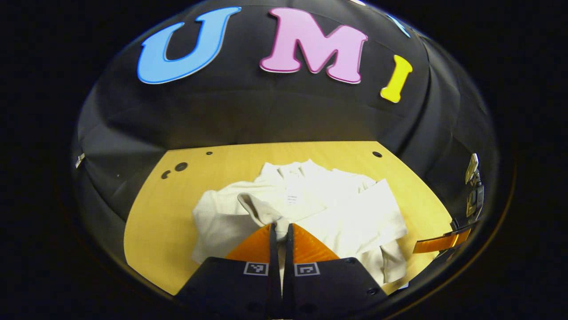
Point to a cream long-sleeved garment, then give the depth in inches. (337,200), 13 inches
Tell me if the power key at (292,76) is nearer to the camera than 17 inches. No power key visible.
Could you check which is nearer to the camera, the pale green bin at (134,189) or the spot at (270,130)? No pale green bin in this image.
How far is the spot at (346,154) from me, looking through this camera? 22 inches.
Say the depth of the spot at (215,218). 10 inches.
